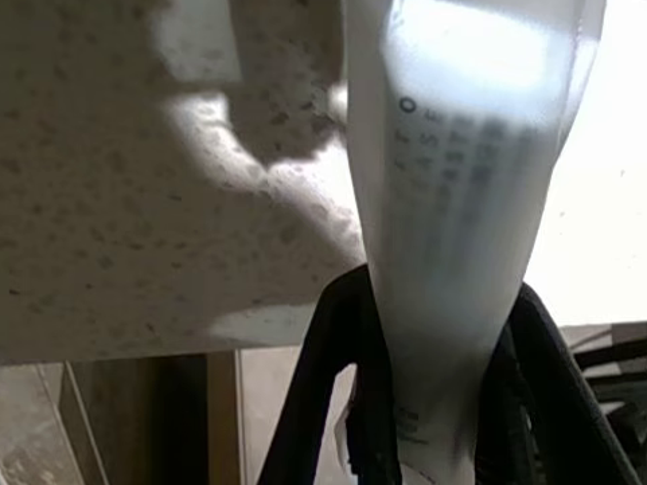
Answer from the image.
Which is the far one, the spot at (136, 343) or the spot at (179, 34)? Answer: The spot at (136, 343).
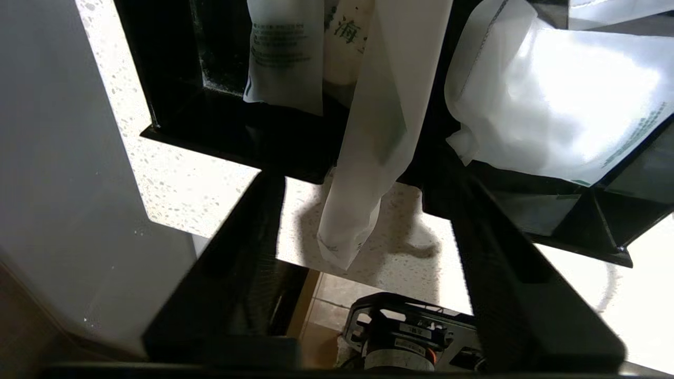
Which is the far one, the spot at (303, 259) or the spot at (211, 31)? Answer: The spot at (303, 259).
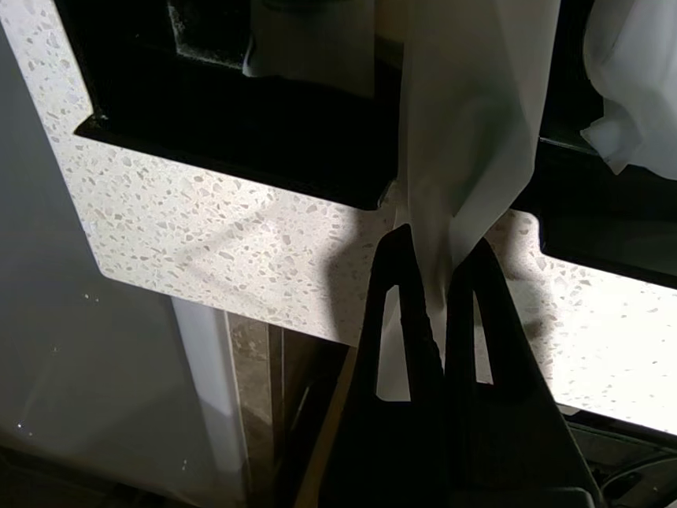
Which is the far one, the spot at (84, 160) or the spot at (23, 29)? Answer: The spot at (84, 160).
